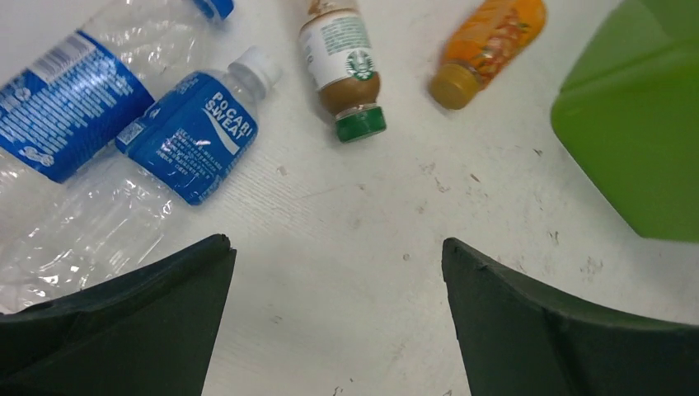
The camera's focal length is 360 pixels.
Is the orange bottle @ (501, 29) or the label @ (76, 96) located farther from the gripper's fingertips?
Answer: the orange bottle
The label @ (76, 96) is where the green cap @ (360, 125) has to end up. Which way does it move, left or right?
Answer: left
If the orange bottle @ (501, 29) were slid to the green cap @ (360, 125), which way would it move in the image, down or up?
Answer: down
